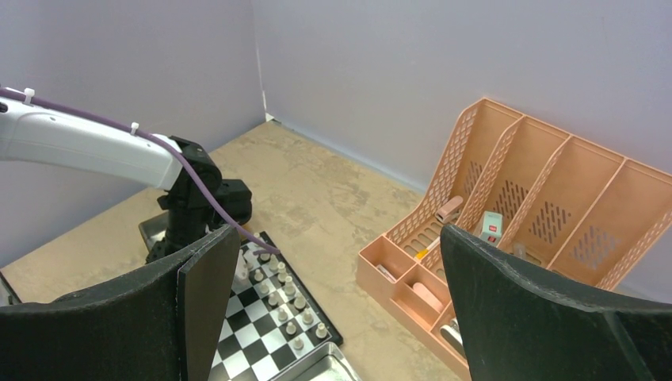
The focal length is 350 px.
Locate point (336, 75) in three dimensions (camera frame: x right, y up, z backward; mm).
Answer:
(-15, 292, -835)

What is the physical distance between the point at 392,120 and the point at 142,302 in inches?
30.33

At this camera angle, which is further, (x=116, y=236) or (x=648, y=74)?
(x=116, y=236)

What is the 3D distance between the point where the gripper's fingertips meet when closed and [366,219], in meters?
0.625

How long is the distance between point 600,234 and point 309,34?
28.63 inches

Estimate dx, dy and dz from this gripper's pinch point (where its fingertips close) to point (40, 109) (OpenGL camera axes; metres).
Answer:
(-0.297, 0.101, -0.187)

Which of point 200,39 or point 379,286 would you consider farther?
point 200,39

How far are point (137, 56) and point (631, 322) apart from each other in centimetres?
87.7

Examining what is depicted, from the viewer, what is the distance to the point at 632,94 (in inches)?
19.78

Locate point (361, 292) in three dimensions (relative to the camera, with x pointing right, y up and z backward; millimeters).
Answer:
(36, -178, -637)

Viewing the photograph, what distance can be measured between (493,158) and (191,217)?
0.500m

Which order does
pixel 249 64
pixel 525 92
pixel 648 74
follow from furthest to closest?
1. pixel 249 64
2. pixel 525 92
3. pixel 648 74

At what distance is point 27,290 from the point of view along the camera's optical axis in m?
0.622

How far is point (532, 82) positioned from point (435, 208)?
1.006 ft

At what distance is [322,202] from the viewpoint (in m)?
0.808

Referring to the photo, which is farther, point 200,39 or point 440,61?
point 200,39

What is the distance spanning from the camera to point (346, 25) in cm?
74.2

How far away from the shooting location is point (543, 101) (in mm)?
582

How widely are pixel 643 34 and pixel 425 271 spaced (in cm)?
45.1

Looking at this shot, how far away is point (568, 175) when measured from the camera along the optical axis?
1.885ft

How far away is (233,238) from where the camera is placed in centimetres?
14.0

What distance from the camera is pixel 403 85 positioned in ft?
2.414

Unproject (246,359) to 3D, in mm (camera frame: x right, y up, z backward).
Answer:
(-148, -252, -527)

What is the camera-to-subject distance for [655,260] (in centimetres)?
61.1

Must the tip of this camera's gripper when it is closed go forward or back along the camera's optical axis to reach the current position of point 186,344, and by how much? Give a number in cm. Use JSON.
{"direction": "back", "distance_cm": 5.1}

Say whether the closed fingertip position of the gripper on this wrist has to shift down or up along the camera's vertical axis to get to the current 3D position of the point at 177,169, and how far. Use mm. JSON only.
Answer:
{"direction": "up", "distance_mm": 49}

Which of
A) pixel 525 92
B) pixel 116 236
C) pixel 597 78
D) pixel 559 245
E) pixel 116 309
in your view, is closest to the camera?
pixel 116 309
